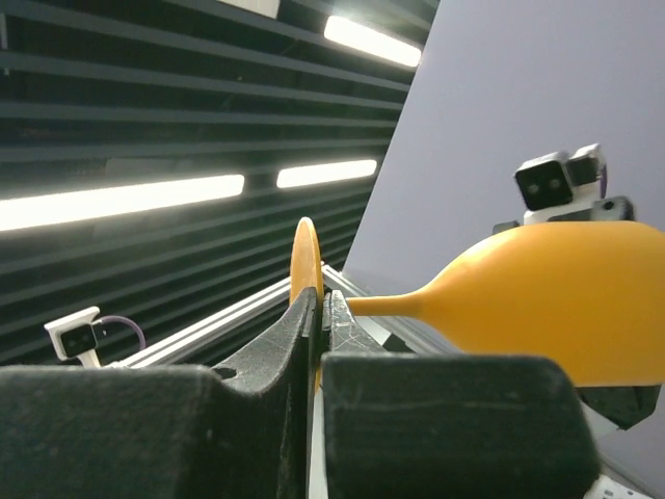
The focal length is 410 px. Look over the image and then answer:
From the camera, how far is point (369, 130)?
319.3 cm

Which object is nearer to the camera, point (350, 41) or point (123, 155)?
point (123, 155)

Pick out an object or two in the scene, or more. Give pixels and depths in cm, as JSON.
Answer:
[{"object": "bowl", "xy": [566, 303], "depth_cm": 15.7}]

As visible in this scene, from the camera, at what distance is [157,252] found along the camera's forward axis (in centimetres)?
212.6

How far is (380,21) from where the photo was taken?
2524mm

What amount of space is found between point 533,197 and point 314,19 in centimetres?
208.7

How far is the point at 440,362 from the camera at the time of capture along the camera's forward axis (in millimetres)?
34

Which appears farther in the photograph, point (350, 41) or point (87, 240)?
point (350, 41)

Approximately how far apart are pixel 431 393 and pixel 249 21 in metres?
2.032

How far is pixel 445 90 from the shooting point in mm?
737

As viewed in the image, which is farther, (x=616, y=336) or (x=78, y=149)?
(x=78, y=149)

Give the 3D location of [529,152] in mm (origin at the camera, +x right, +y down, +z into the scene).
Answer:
(312, -156, 671)

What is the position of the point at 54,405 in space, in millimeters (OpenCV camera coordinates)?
(-23, 13, 32)

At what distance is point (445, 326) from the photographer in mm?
175

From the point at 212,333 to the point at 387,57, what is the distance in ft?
8.291

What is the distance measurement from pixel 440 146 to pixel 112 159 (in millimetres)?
1465

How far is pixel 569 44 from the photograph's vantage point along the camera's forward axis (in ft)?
1.967

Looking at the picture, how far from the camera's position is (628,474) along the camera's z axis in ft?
2.217
